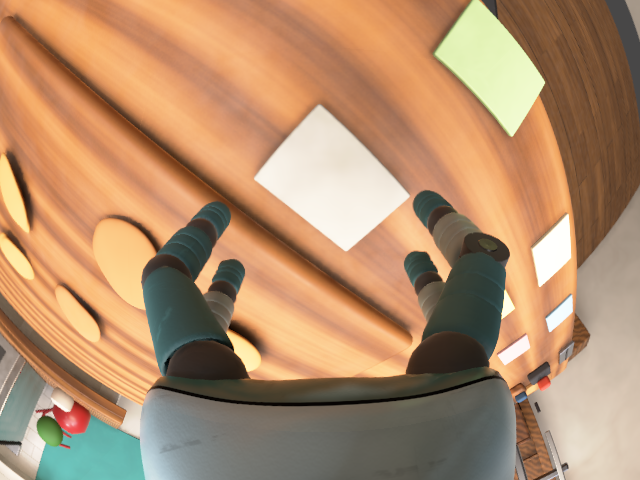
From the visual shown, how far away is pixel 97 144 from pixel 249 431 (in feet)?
0.70

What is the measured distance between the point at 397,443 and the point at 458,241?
7.1 centimetres

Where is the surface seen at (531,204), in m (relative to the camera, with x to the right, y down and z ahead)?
(0.215, -0.036, 0.182)

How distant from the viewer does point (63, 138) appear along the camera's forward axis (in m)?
0.11

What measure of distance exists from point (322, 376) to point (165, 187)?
11.01 inches

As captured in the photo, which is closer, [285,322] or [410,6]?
[410,6]

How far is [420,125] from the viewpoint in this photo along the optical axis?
0.15m

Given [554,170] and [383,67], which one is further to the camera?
[554,170]

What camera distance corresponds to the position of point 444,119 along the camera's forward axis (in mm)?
147

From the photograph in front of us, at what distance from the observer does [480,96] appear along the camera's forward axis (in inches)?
5.11

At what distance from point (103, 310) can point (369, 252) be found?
1.122ft

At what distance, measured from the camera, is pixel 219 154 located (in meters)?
0.16

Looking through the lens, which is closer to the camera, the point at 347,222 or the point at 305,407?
the point at 305,407

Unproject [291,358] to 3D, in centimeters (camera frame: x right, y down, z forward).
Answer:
(-3.3, 13.7, 25.9)

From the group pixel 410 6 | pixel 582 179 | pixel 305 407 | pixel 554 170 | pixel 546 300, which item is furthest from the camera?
pixel 582 179

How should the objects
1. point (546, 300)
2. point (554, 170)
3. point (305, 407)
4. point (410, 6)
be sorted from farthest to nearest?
1. point (546, 300)
2. point (554, 170)
3. point (410, 6)
4. point (305, 407)

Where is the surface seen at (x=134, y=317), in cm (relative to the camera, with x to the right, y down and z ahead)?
(-22.6, 9.4, 22.8)

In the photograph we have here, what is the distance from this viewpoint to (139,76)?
4.71 inches

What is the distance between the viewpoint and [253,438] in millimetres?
25

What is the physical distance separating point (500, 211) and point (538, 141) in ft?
0.26

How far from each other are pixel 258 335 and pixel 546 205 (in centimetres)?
34.0

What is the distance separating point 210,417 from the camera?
2.7 centimetres

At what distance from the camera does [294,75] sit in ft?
0.44
